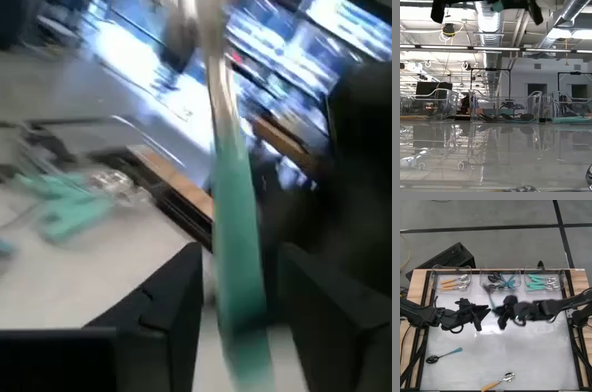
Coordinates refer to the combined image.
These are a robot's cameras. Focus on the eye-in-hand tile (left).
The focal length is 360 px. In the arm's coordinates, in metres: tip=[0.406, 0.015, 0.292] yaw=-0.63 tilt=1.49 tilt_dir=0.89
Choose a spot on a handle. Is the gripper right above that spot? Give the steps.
Handle: pixel (231, 215)
Spot straight below the gripper: (240, 259)
Gap right in the image ≈ -0.009 m
Gap up in the image ≈ 0.004 m
Image right, in the arm's axes = (cos(yaw), sin(yaw)) = (cos(-0.63), sin(-0.63)) = (0.808, -0.589)
Image up, in the arm's axes = (-sin(yaw), cos(yaw)) = (0.589, 0.808)
Move = gap right × image right + gap up × image up = -0.009 × (0.808, -0.589) + 0.004 × (0.589, 0.808) = (-0.005, 0.009) m
Target = tip + move = (0.406, 0.015) + (-0.005, 0.009) = (0.401, 0.024) m
Length of the move = √((-0.005)² + 0.009²) = 0.010 m
Lined up (within 0.02 m)? 0.010 < 0.02, so yes
